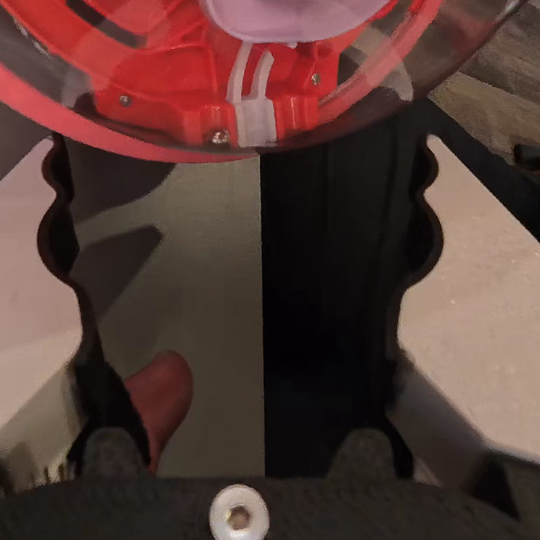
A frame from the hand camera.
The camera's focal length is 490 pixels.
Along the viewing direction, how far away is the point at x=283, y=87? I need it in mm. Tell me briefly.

The point at x=283, y=87 sits 91 millimeters from the camera.

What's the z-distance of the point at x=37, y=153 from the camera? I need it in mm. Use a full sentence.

As far as I can tell, the point at x=37, y=153 is 110 millimeters from the camera.

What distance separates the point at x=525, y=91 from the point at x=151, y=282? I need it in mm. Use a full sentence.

In the real scene, the point at x=525, y=91 and the point at x=151, y=282 are separated by 2225 millimeters, point to point.

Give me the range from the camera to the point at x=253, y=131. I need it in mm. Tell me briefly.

The point at x=253, y=131 sits 96 millimeters from the camera.

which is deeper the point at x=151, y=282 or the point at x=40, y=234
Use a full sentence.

Comparing how far the point at x=151, y=282 and the point at x=40, y=234 are from the camera, the farther is the point at x=151, y=282.

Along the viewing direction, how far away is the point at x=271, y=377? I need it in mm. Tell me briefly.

The depth of the point at x=271, y=377 is 331 millimeters.

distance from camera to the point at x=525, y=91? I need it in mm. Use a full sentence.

The camera is separated from the point at x=525, y=91 by 1967 millimeters.

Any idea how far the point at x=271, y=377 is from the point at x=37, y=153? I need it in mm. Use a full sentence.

The actual distance between the point at x=271, y=377 and the point at x=37, y=153 is close to 246 millimeters.

